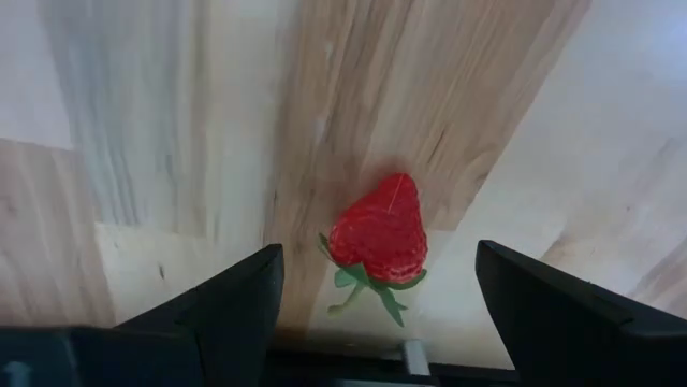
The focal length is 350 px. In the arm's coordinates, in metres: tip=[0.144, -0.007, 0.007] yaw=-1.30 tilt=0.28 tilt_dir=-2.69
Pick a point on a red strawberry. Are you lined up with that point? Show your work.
Red strawberry: at (378, 238)
Spot straight below the gripper: (378, 258)
Error right in the image ≈ 0.000 m
Error up in the image ≈ 0.009 m
Image right, in the arm's axes = (cos(yaw), sin(yaw)) = (cos(-1.30), sin(-1.30)) = (0.267, -0.964)
Image up, in the arm's axes = (-sin(yaw), cos(yaw)) = (0.964, 0.267)
Move = error right × image right + error up × image up = 0.000 × (0.267, -0.964) + 0.009 × (0.964, 0.267) = (0.009, 0.002) m
New position = tip + move = (0.144, -0.007) + (0.009, 0.002) = (0.153, -0.005) m
Length of the move = √(0.009² + 0.002²) = 0.009 m
Lined up (within 0.02 m)? 0.009 < 0.02, so yes
